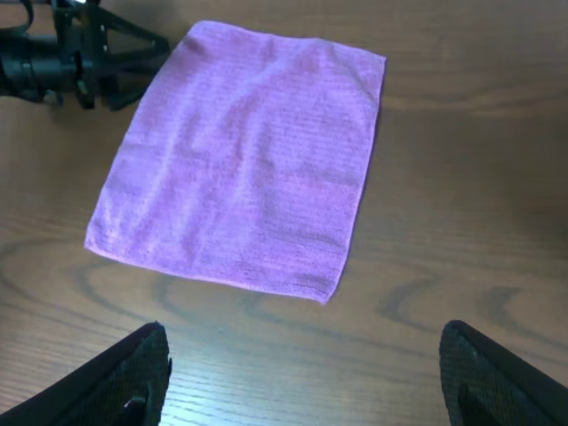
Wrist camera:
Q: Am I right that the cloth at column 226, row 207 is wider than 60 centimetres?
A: No.
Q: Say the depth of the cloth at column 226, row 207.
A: 416 millimetres.
